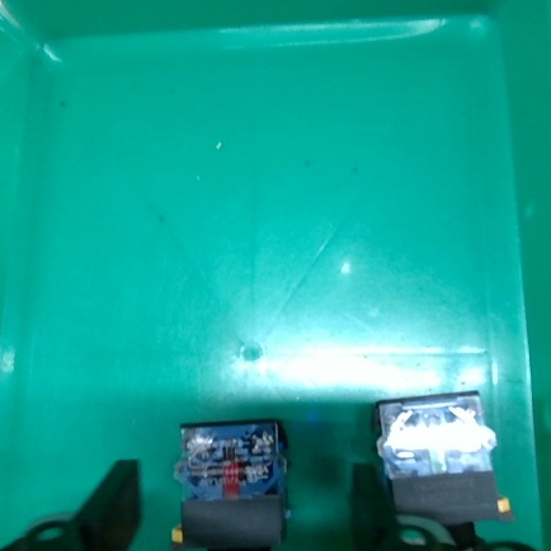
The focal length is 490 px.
**Question:** How far away from the fingertips is the green tray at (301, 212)? Answer in cm. Just the number.
**Answer:** 10.8

